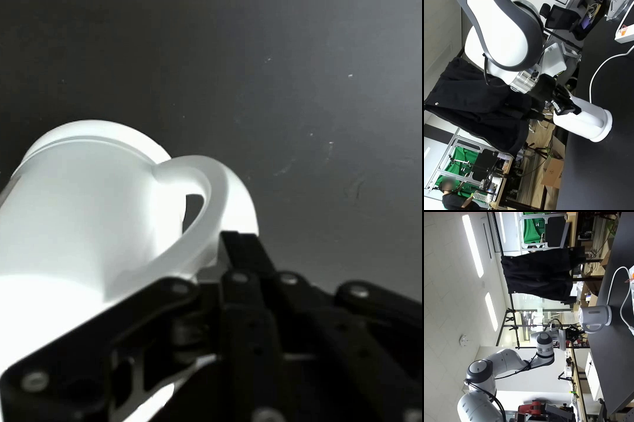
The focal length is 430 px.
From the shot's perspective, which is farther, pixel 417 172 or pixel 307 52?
pixel 417 172

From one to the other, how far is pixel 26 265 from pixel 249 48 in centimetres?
20.1

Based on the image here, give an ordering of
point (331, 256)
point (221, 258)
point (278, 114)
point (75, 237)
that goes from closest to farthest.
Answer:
1. point (221, 258)
2. point (75, 237)
3. point (278, 114)
4. point (331, 256)

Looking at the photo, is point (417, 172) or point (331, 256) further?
point (331, 256)

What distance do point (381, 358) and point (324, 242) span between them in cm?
28.8

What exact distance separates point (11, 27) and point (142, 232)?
171 mm

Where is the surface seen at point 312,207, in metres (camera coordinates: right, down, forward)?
(0.080, -0.003, 0.354)

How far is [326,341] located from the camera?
0.096 m

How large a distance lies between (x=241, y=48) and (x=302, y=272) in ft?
0.655

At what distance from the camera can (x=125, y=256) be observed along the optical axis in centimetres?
20.2

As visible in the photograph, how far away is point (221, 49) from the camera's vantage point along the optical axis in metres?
0.288

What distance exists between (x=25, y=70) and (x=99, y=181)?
0.115 meters

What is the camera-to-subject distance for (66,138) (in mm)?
292

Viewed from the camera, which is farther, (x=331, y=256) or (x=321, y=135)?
(x=331, y=256)

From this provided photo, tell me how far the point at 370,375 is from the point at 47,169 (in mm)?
213

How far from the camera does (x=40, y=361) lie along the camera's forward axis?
87 mm

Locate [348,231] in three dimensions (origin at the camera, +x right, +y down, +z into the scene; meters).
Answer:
(0.111, 0.017, 0.368)

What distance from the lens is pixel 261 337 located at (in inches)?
3.75

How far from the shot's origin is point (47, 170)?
0.245m

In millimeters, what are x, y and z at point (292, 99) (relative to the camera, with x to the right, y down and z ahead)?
(56, -78, 308)

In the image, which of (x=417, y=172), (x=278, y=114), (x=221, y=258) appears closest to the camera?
(x=221, y=258)

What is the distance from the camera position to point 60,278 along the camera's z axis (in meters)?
0.173

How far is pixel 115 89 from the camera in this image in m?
0.298
